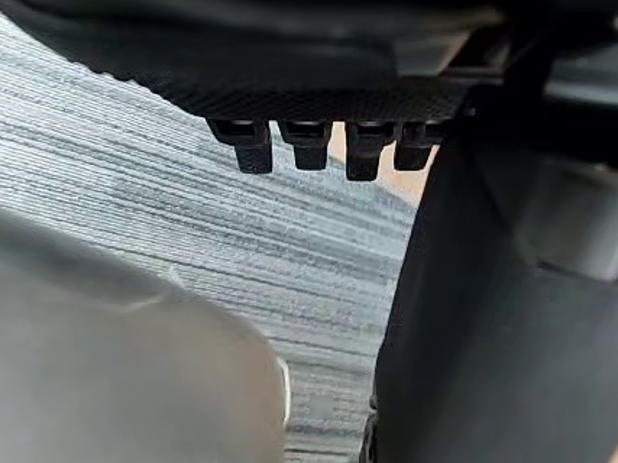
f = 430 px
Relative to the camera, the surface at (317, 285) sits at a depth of 54.8 centimetres.
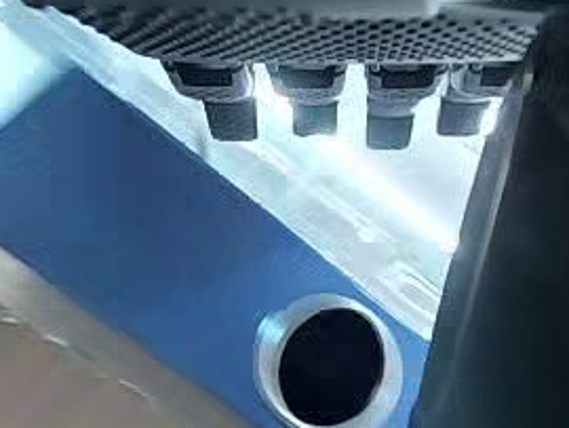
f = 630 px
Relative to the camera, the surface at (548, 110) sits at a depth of 5.3 centimetres.
